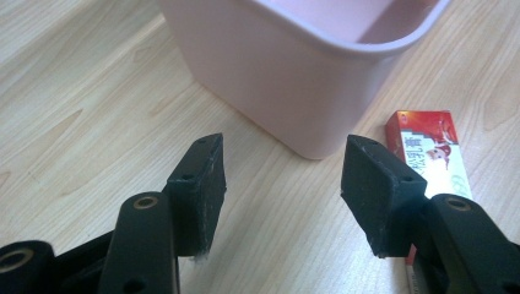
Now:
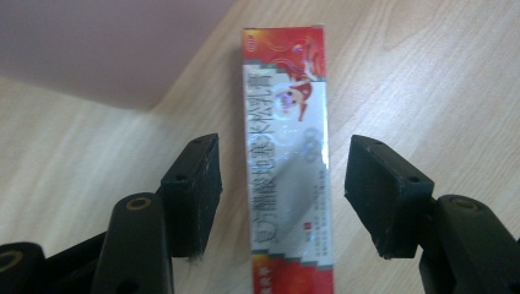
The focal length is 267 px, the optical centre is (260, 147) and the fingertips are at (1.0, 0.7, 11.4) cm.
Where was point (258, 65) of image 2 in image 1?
[410, 132]
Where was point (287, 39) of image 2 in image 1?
[428, 118]
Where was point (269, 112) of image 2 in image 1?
[423, 162]
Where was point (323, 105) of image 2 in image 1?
[460, 161]
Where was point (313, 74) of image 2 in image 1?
[449, 139]
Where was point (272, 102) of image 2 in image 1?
[424, 156]
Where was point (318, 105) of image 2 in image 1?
[457, 160]
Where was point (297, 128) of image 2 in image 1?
[445, 174]
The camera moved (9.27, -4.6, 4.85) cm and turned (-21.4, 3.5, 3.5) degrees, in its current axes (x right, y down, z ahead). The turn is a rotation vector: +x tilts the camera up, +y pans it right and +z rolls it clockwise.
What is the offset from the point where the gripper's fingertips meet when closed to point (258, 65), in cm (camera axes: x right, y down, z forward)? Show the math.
Match in image 1: (410, 132)
Lens distortion: small
With the camera's turn undone = (410, 132) rotated by (21.4, -3.5, -3.5) degrees = (399, 17)
Parallax in x = 399 - 258 = 141 px
Pixels from centre = 399 - 260 = 139 px
Depth = (focal length * move right - pixels from centre * move ahead) / parallax = (267 * 9.27 - 139 * 4.85) / 141 = (2475.09 - 674.15) / 141 = 1800.94 / 141 = 12.8 cm
Right of the camera = (x - centre x) * depth / focal length = (258 - 260) * 12.8 / 267 = -0.1 cm
Down from the camera = (y - centre y) * depth / focal length = (65 - 147) * 12.8 / 267 = -3.9 cm
From the fingertips = (right, down, depth) - fingertips = (-0.1, -3.9, 12.8) - (1.0, 0.7, 11.4) = (-1.1, -4.6, 1.4) cm
Is that point where the fingertips would close? no
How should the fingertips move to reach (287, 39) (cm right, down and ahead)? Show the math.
Match in image 1: (428, 118)
Lens distortion: small
With the camera's turn undone = (428, 118) rotated by (21.4, -3.5, -3.5) degrees = (420, 0)
Parallax in x = 420 - 287 = 133 px
Pixels from centre = 420 - 260 = 160 px
Depth = (focal length * move right - pixels from centre * move ahead) / parallax = (267 * 9.27 - 160 * 4.85) / 133 = (2475.09 - 776) / 133 = 1699.09 / 133 = 12.8 cm
Right of the camera = (x - centre x) * depth / focal length = (287 - 260) * 12.8 / 267 = 1.3 cm
Down from the camera = (y - centre y) * depth / focal length = (39 - 147) * 12.8 / 267 = -5.2 cm
From the fingertips = (right, down, depth) - fingertips = (1.3, -5.2, 12.8) - (1.0, 0.7, 11.4) = (0.3, -5.9, 1.4) cm
Is that point where the fingertips would close? no
